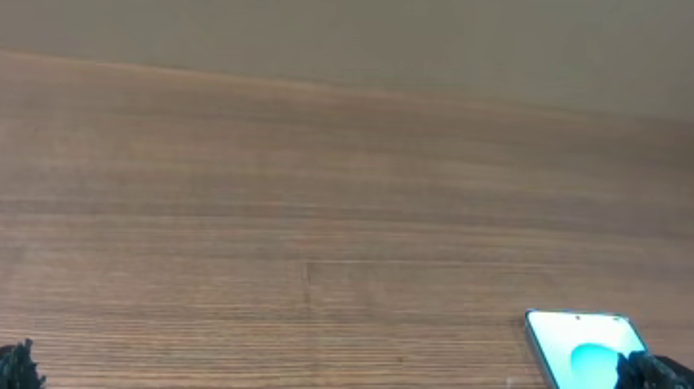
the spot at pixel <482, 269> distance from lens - 42 cm
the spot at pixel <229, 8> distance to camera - 58 cm
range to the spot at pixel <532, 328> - 37 cm
